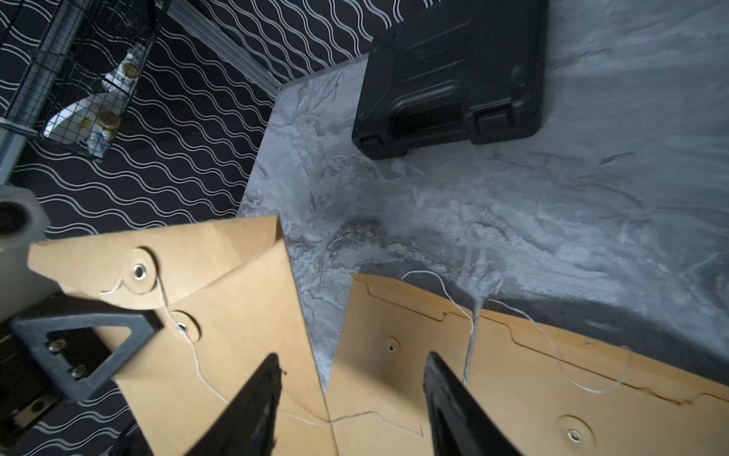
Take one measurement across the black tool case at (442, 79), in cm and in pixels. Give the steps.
True size ≈ 23.8 cm
Endpoints: (364, 79), (543, 79)
Apparent size = 543 - 364 = 179 px
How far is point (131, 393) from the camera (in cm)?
19.2
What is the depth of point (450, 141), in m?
0.32
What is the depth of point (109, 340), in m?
0.18
